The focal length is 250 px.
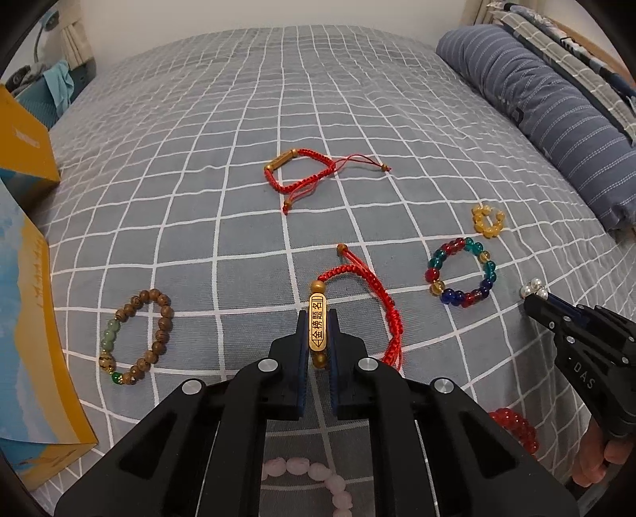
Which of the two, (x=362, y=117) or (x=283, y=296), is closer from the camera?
(x=283, y=296)

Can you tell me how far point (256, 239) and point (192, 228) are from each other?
2.10 inches

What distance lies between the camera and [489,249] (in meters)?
0.18

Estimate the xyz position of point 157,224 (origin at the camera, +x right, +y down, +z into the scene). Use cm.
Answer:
(-12.9, -2.9, 16.7)

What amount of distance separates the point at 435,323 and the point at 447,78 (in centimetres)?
81.8

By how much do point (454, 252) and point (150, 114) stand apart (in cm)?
49.9

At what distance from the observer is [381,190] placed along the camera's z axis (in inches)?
7.84

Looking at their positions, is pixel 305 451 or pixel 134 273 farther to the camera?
pixel 134 273

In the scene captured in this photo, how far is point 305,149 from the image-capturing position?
22.0 centimetres

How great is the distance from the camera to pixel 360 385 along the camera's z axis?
6.7cm

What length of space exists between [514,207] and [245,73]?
549 mm

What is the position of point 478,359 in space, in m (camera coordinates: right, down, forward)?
(0.111, 0.067, 0.130)

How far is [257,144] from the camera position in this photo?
23.5 cm

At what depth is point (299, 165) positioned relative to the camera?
213 millimetres

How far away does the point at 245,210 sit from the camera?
17.8cm

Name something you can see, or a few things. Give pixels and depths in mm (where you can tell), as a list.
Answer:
- red cord bracelet (382,294)
- bed (199,119): 274 mm

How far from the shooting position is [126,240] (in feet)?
0.51
